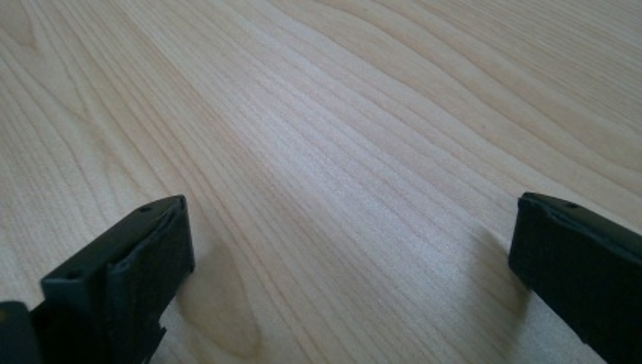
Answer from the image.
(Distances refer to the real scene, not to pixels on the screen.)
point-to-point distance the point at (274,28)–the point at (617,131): 136 mm
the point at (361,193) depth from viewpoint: 105 mm
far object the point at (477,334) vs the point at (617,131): The point at (617,131)
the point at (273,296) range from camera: 90 mm
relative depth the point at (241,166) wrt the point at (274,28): -30 mm
